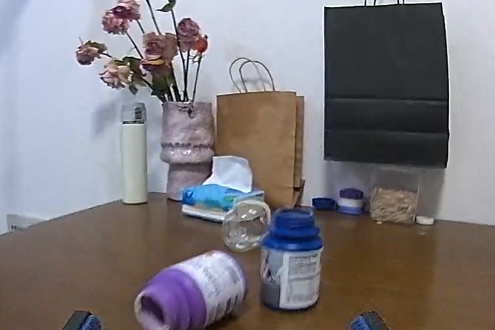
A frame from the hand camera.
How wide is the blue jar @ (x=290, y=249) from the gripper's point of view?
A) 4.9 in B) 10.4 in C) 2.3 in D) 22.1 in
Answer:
C
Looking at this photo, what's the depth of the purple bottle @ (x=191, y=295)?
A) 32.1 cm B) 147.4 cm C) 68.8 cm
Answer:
A
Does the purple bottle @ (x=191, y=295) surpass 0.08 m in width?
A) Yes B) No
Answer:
B
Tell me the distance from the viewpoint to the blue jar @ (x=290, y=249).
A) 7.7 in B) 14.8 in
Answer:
B
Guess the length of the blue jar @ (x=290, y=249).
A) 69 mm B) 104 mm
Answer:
B
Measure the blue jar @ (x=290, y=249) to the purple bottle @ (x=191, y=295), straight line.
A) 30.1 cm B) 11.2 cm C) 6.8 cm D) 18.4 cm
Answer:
B
